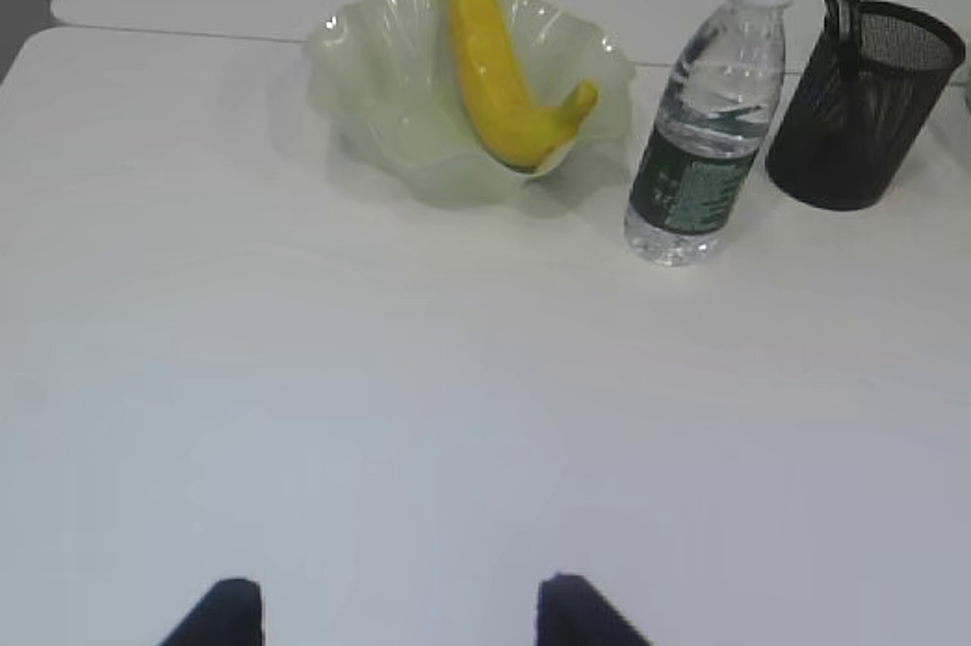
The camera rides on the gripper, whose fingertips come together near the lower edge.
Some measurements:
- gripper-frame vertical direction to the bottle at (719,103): up
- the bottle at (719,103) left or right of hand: right
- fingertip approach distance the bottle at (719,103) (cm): 41
